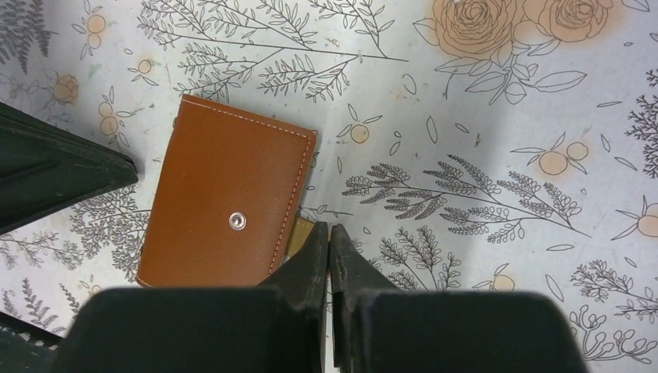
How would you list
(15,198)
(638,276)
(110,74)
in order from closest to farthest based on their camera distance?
(638,276) → (15,198) → (110,74)

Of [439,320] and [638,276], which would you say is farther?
[638,276]

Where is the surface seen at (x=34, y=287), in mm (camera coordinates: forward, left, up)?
(218, 191, -65)

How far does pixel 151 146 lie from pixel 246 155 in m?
0.070

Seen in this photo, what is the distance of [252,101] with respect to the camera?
0.181 meters

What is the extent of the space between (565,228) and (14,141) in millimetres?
253

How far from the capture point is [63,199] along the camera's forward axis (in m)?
0.176

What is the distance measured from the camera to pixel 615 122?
145 mm

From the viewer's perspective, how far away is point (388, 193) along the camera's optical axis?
16.7 centimetres

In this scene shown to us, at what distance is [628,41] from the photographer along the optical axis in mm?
143

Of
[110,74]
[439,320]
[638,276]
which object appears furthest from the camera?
[110,74]

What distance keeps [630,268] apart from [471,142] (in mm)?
87

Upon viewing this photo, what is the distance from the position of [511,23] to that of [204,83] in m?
0.157

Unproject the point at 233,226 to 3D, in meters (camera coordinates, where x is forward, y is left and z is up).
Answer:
(0.169, 0.047, -0.020)

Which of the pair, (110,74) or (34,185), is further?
(110,74)

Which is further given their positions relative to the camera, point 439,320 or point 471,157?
point 471,157

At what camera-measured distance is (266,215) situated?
0.544 feet

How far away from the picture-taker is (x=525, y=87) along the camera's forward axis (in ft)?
0.499

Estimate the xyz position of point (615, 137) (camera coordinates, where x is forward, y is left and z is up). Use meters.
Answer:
(0.145, -0.125, 0.021)

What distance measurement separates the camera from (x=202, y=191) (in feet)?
0.563

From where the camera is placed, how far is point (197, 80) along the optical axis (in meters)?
0.188

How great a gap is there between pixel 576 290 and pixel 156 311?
17.7cm

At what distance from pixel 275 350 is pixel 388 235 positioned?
13.8cm
